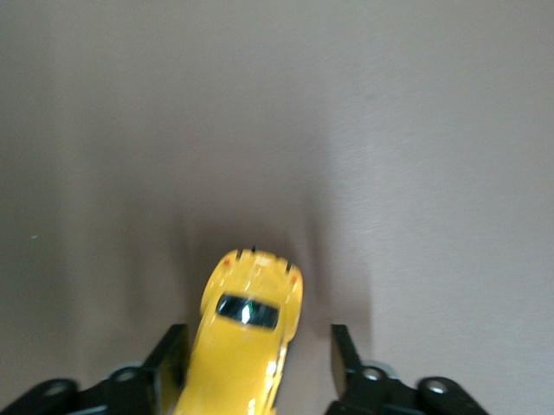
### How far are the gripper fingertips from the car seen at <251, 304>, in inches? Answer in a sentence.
From the end effector fingertips to the car seen at <251, 304> it is 1.5 in.

